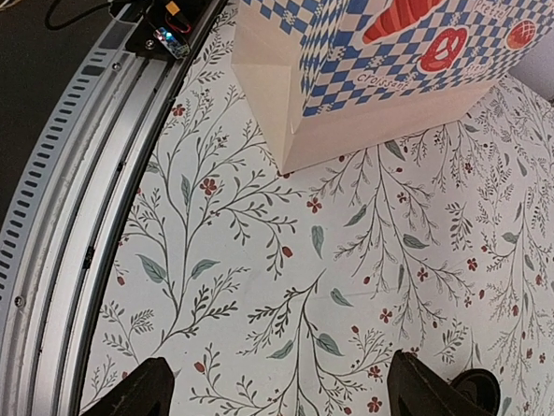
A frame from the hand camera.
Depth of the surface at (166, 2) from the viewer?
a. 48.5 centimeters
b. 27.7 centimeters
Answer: b. 27.7 centimeters
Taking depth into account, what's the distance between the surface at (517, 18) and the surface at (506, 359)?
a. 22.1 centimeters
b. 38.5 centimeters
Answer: b. 38.5 centimeters
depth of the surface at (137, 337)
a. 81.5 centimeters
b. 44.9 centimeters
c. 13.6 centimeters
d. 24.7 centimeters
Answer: d. 24.7 centimeters
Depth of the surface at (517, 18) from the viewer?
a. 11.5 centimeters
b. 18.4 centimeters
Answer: b. 18.4 centimeters
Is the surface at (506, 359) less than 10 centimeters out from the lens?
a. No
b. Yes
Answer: a. No
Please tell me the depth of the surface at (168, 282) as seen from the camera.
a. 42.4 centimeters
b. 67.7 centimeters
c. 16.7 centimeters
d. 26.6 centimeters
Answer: d. 26.6 centimeters
